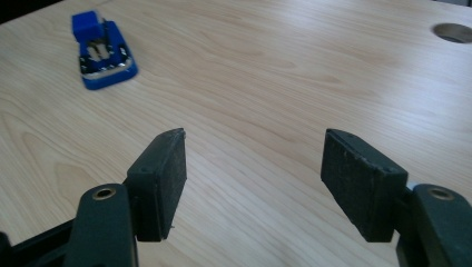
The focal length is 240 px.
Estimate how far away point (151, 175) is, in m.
0.067
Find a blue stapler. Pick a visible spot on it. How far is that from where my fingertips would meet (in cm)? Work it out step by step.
Where the fingertips would meet: pixel (254, 147), depth ≈ 11.2 cm
Blue stapler: pixel (108, 67), depth ≈ 25.4 cm
Forward = object depth - fingertip depth = 25.4 - 11.2 = 14.2 cm
Right of the fingertips ≈ -14.3 cm
Down from the fingertips ≈ -7.6 cm
Distance = √(forward² + right² + down²) = √(14.2² + (-14.3)² + (-7.6)²) = 21.5 cm
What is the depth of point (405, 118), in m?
0.210
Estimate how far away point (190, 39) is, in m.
0.313
